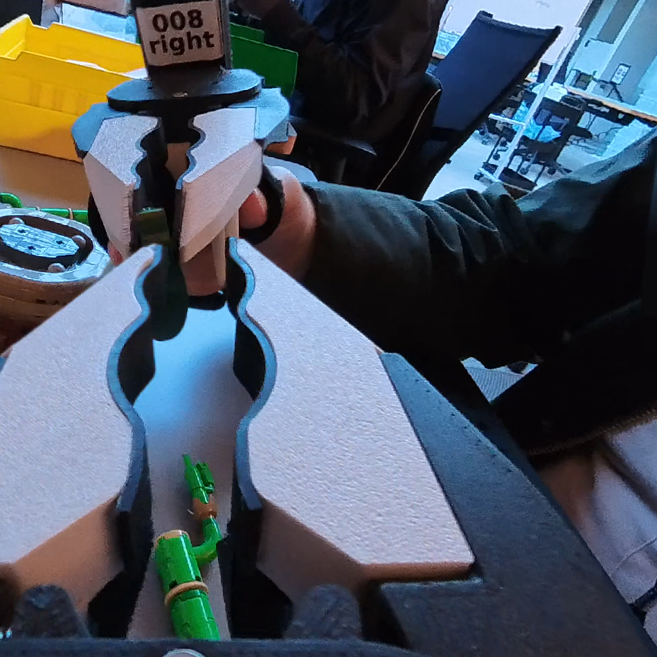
If you measured from the camera, would the point at <476, 349> or the point at <104, 324> be closer? -> The point at <104, 324>.
Which is nearer in depth, the point at <634, 123> or the point at <249, 19>? -> The point at <249, 19>.
At what distance from the camera does the point at <365, 485> appear? -> Around 0.077 m.
